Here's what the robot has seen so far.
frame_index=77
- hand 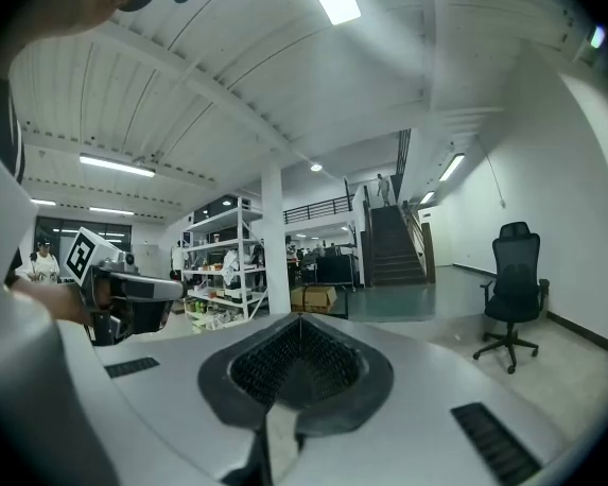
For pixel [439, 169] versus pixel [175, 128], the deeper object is pixel [439, 169].
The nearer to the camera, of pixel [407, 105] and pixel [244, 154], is pixel [407, 105].
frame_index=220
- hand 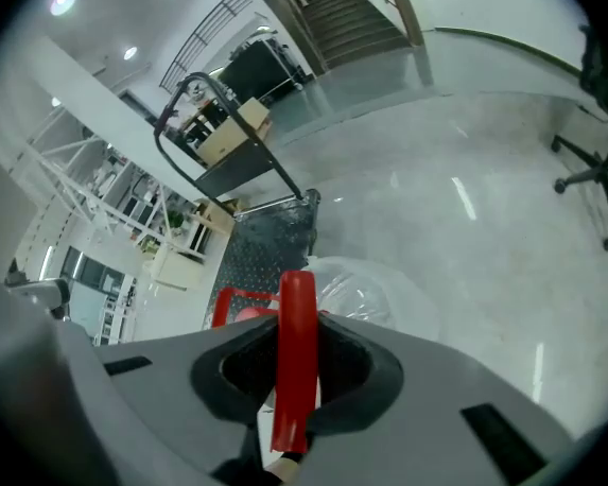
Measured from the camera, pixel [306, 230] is 2.2 ft away.
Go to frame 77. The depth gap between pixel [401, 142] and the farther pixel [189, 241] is 7.2 ft.
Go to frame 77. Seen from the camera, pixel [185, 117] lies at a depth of 4.4 ft.
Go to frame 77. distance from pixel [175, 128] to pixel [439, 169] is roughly 17.3 ft
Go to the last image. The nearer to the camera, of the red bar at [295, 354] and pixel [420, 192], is the red bar at [295, 354].
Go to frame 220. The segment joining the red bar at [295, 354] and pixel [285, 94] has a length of 8.9 ft.
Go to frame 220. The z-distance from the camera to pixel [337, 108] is 2.6 ft.
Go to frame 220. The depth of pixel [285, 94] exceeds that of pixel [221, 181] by 3.5 ft.
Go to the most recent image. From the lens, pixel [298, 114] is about 3.6 ft away.
